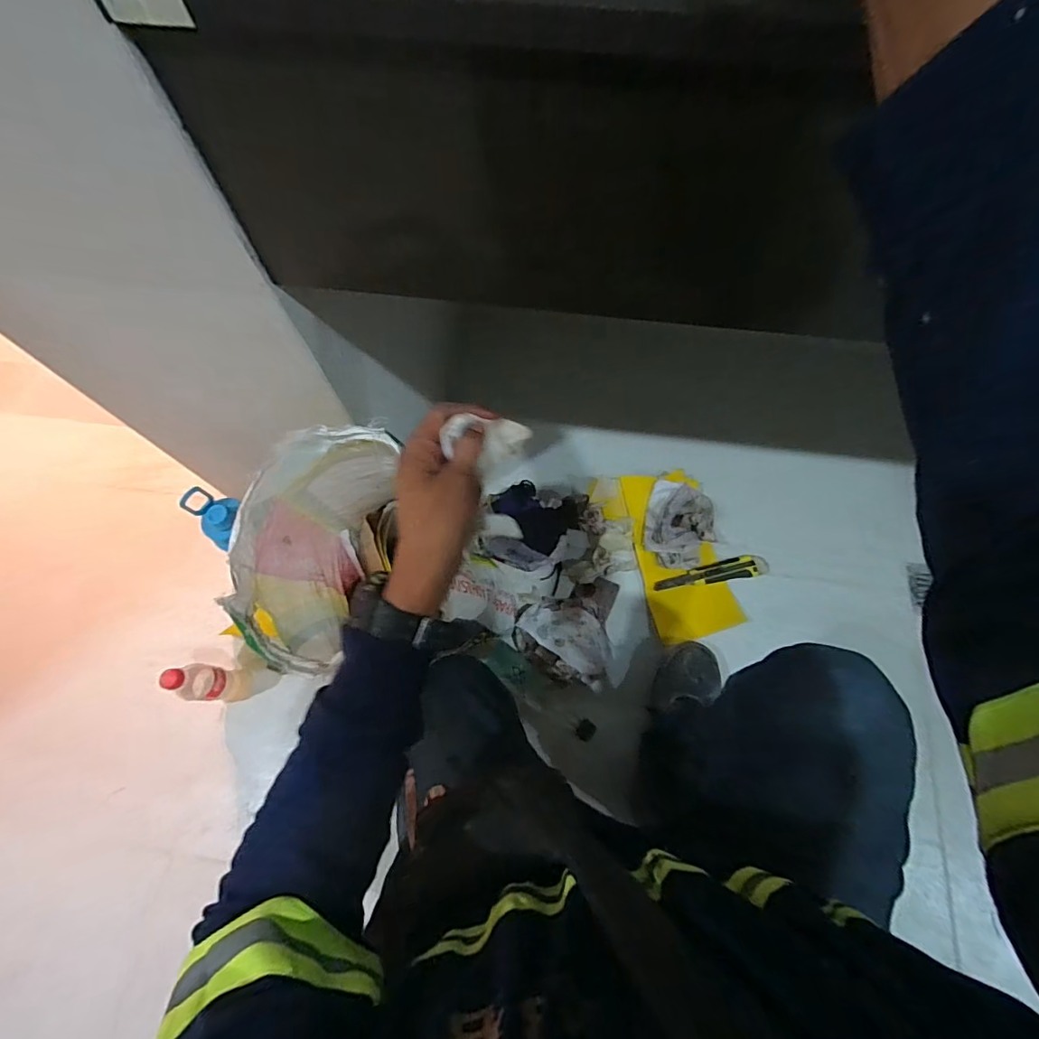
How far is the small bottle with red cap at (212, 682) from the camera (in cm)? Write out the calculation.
Endpoints: (158, 679), (252, 687)
Real size ≈ 15.4 cm
Apparent size = sqrt((252 - 158)^2 + (687 - 679)^2) = 94 px
Focal length ≈ 500 px
Distance from the camera = focal length * real size / apparent size = 500 * 15.4 / 94 = 81.9 cm
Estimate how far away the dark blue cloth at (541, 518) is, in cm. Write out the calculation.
Endpoints: (493, 496), (551, 555)
Real size ≈ 15.8 cm
Apparent size = sqrt((551 - 493)^2 + (555 - 496)^2) = 83 px
Distance from the camera = focal length * real size / apparent size = 500 * 15.8 / 83 = 95.2 cm
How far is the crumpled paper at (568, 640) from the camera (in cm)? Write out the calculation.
Endpoints: (519, 615), (609, 679)
Real size ≈ 19.5 cm
Apparent size = sqrt((609 - 519)^2 + (679 - 615)^2) = 110 px
Distance from the camera = focal length * real size / apparent size = 500 * 19.5 / 110 = 88.6 cm
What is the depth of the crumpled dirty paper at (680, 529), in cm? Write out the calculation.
Endpoints: (680, 480), (680, 569)
Real size ≈ 17.1 cm
Apparent size = 569 - 480 = 89 px
Distance from the camera = focal length * real size / apparent size = 500 * 17.1 / 89 = 96.1 cm
